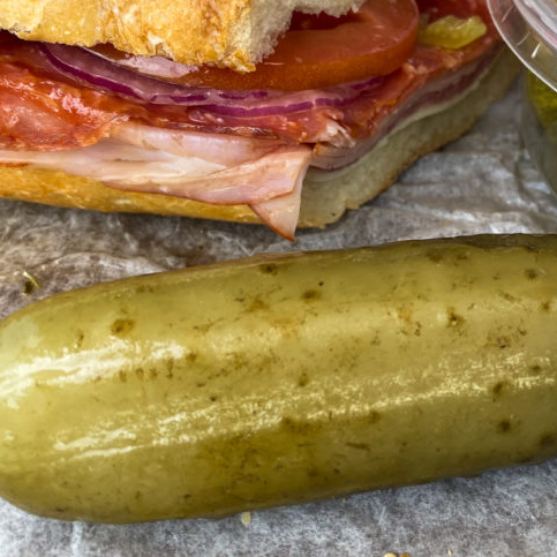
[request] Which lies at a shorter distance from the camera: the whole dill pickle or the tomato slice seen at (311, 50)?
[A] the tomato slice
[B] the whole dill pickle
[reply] B
